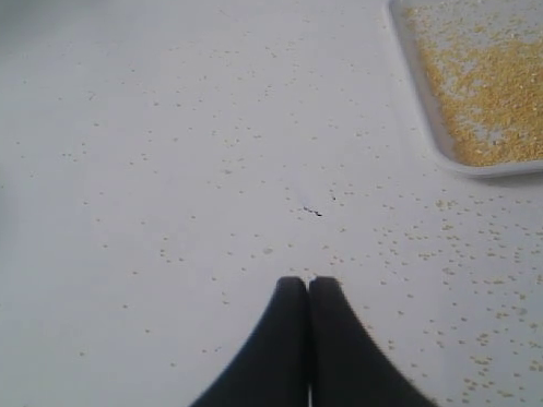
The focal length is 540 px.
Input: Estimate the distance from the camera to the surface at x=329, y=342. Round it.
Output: The camera is 9 centimeters from the surface at x=329, y=342.
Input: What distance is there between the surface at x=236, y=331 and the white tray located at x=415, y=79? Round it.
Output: Roughly 24 centimeters in a straight line.
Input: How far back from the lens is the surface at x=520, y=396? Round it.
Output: Its depth is about 24 centimeters.
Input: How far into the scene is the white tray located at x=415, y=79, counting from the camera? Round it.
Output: I'd say 41 centimeters.
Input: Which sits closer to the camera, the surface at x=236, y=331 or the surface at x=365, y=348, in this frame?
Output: Looks like the surface at x=365, y=348.
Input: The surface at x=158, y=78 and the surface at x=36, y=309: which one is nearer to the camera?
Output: The surface at x=36, y=309 is in front.
